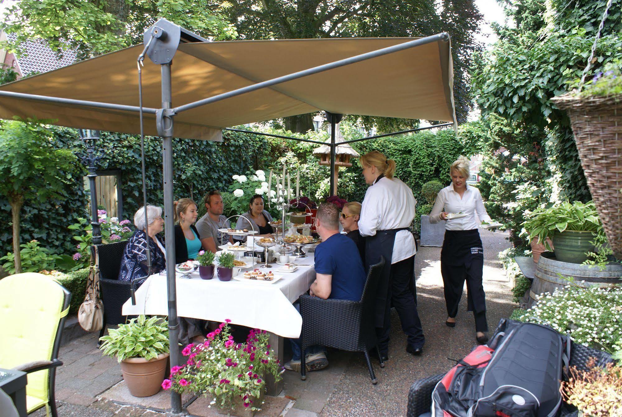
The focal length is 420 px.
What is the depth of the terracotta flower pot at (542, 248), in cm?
452.3
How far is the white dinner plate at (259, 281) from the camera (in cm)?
308.0
